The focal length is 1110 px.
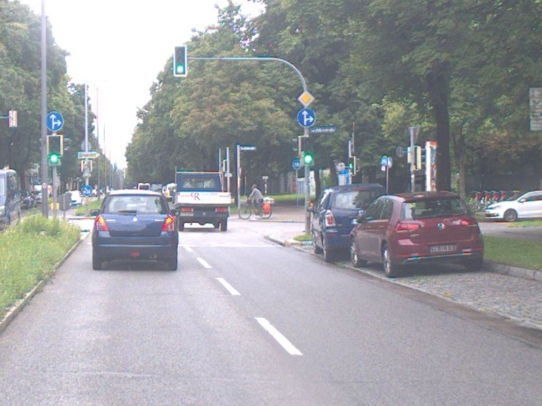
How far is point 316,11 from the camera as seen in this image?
24.5m

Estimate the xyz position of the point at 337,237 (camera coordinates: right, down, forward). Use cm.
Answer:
(145, 71, 2483)

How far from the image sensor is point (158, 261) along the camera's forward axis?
69.4ft

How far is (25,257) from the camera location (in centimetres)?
1791

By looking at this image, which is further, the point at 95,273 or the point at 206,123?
the point at 206,123

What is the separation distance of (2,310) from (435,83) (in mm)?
17200

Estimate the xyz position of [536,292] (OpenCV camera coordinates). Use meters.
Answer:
(3.81, 1.22, 16.57)

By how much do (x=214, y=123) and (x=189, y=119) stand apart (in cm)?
955

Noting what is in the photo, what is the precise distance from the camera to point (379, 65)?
27.0 meters

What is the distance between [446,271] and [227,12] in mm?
60486

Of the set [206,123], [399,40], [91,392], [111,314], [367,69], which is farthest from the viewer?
[206,123]

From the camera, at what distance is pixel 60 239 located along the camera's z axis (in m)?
24.9

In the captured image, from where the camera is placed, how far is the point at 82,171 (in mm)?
63296

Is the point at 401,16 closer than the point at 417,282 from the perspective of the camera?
No

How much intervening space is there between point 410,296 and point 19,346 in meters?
7.32

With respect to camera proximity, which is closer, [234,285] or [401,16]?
[234,285]

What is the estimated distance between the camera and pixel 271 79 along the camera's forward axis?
2880 inches

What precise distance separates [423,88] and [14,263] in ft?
48.8

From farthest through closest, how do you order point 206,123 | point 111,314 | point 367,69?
point 206,123
point 367,69
point 111,314

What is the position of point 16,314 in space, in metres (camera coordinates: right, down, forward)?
(-2.95, 1.24, 12.69)

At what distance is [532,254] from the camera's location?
70.2ft

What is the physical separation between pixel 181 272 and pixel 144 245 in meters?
0.83

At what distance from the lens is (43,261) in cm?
1825
